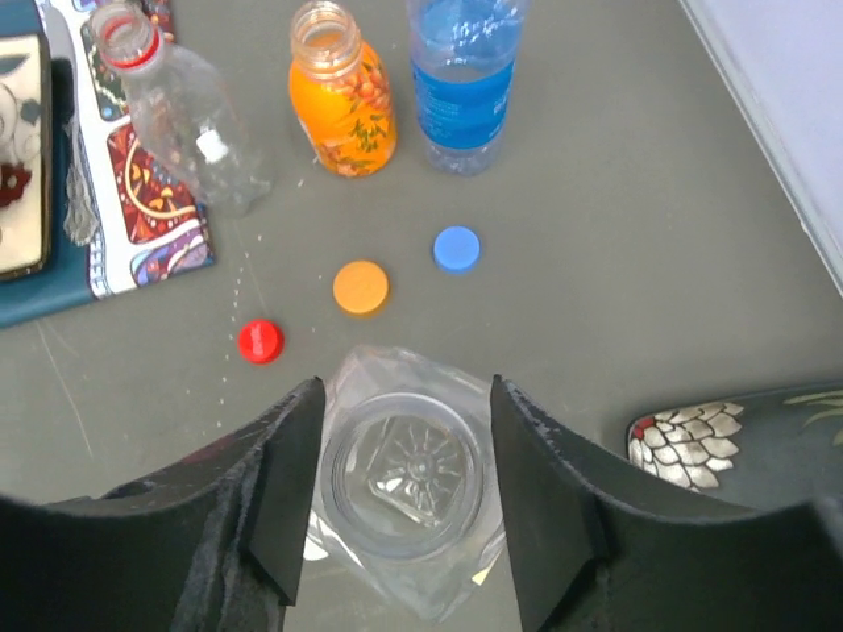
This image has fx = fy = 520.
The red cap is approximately 3 cm in width.
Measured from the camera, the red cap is 35 cm away.
